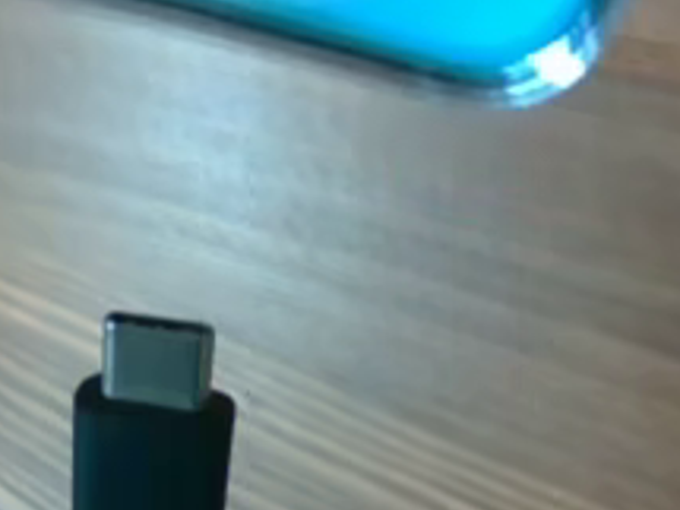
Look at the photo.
From the look of it, the surface at (20, 33) is four hundred thirty millimetres from the camera.
From where the picture was taken, the surface at (476, 150) is about three hundred fifty-one millimetres away.
The distance from the camera to the surface at (14, 49) is four hundred twenty-nine millimetres.
From where the picture was taken, the surface at (358, 378) is about three hundred forty-nine millimetres away.
